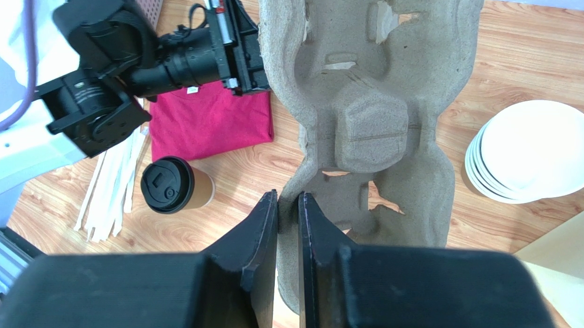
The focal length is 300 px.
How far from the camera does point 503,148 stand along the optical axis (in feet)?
0.91

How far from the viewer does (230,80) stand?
298 millimetres

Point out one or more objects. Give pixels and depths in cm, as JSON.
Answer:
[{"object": "cup tray", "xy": [370, 123], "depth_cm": 13.6}]

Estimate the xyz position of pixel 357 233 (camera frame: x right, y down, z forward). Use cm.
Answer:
(3.9, 4.2, 18.4)

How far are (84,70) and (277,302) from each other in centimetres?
39.8

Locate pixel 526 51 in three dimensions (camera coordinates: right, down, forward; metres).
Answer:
(0.331, -0.159, 0.430)

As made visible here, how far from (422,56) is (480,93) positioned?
366mm

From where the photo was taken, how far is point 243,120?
52.1cm

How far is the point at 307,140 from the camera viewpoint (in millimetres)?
134

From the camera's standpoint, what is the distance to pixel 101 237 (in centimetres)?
58.2

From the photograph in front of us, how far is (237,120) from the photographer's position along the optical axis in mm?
524

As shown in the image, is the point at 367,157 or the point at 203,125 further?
the point at 203,125

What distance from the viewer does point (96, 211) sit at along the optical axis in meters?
0.60

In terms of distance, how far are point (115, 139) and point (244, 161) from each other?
0.23 m

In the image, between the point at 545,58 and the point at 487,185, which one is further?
the point at 545,58

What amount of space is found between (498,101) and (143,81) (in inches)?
18.20

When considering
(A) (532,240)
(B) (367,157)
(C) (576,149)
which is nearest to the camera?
(B) (367,157)

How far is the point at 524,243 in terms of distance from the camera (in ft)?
1.28
